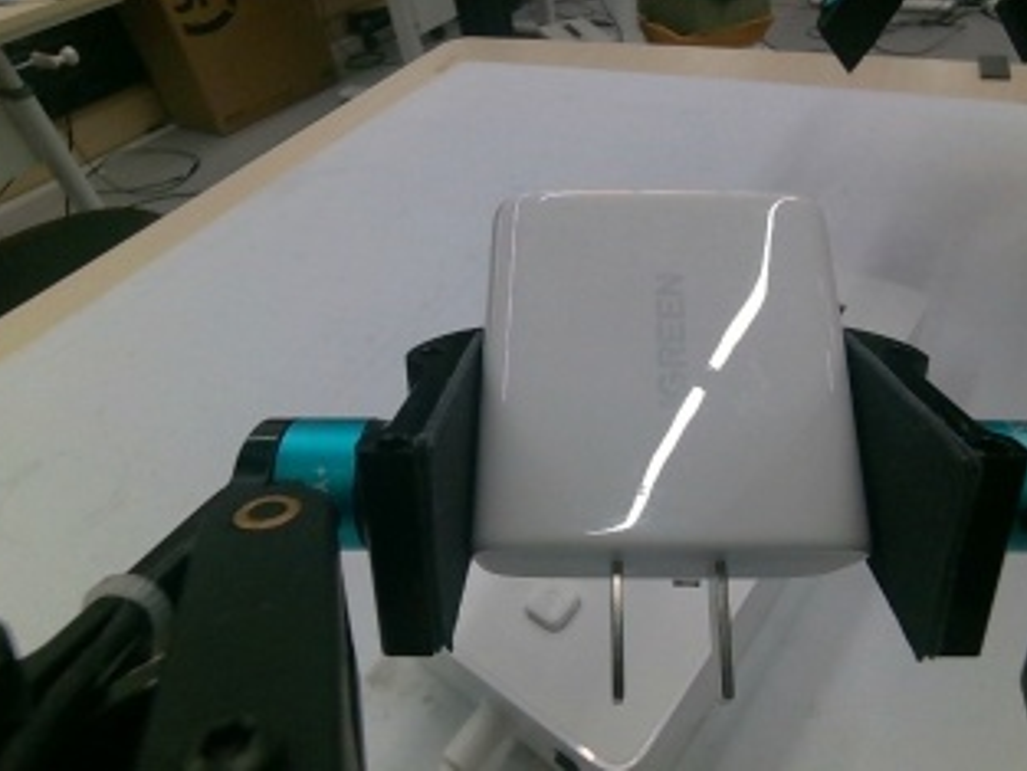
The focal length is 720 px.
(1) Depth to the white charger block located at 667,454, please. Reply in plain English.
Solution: The distance between the lens and the white charger block located at 667,454 is 0.09 metres.
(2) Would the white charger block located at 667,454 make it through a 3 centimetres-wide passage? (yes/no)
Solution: no
